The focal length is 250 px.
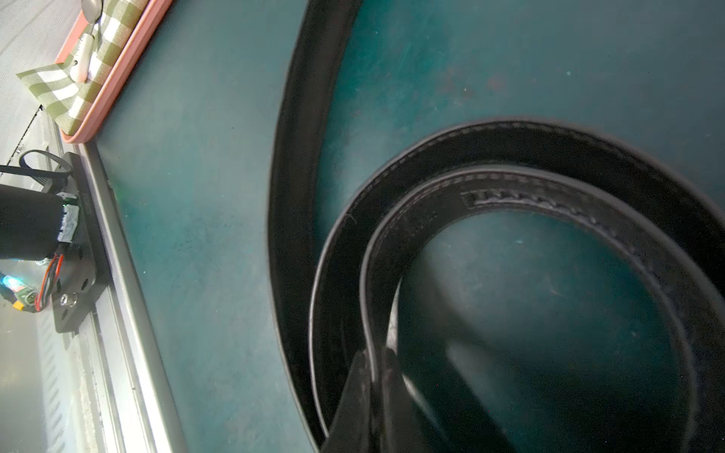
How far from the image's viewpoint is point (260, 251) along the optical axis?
16.4cm

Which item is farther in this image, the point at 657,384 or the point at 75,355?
the point at 75,355

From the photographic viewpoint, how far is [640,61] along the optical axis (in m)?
0.10

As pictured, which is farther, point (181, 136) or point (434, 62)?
point (181, 136)

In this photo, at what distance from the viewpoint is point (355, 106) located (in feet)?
0.51

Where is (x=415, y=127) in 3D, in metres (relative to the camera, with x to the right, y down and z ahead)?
(0.027, -0.047, 0.135)

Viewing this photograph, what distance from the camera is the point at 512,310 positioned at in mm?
101

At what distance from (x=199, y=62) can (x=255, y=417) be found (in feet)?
0.93

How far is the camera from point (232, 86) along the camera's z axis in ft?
0.70

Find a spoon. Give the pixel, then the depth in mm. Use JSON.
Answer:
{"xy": [83, 54], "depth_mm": 307}

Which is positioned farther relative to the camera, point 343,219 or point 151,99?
point 151,99

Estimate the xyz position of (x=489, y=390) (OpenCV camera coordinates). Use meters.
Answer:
(0.049, 0.062, 0.100)

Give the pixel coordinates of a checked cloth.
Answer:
(59,95)

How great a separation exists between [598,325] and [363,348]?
0.09 meters

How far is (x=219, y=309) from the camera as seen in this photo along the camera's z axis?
0.17 metres

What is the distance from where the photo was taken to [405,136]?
0.449 feet

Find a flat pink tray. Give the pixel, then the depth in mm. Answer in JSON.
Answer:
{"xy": [117, 71], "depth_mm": 292}

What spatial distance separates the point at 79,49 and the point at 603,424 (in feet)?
1.81

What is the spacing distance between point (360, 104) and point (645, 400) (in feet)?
0.55

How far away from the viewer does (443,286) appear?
11.3 cm
